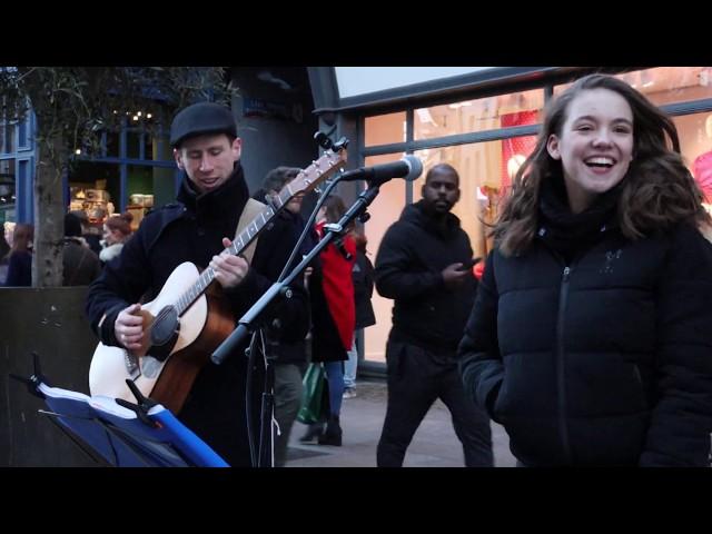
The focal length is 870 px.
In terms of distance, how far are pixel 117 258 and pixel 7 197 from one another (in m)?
12.2

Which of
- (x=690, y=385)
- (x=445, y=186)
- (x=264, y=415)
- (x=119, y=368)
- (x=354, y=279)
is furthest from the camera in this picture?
(x=354, y=279)

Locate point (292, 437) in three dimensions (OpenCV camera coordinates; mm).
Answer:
(-536, 1431, 7293)

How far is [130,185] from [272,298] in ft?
42.8

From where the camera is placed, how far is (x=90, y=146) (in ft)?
19.3

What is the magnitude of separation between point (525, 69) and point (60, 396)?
289 inches

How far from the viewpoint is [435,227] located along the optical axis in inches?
195

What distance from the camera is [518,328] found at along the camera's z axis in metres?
2.38

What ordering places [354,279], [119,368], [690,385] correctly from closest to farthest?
[690,385] < [119,368] < [354,279]

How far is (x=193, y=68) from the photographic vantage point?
5.84m

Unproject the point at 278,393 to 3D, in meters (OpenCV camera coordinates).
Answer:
(-0.42, 0.69, 4.73)

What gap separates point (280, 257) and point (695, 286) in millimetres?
1570

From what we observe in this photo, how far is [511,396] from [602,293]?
0.38 m

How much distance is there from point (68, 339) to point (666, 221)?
3.92 metres

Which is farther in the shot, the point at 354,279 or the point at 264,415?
the point at 354,279

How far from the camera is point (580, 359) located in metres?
2.23

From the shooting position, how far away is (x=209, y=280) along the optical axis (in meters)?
3.12

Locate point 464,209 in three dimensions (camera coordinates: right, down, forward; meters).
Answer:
(1.24, -0.65, 9.92)

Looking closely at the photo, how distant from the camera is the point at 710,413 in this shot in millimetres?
2131

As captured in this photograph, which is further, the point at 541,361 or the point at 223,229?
the point at 223,229

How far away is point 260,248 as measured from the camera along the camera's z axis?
3229 millimetres

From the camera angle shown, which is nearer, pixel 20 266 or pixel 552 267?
pixel 552 267

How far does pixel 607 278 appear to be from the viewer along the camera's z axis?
2.25 meters
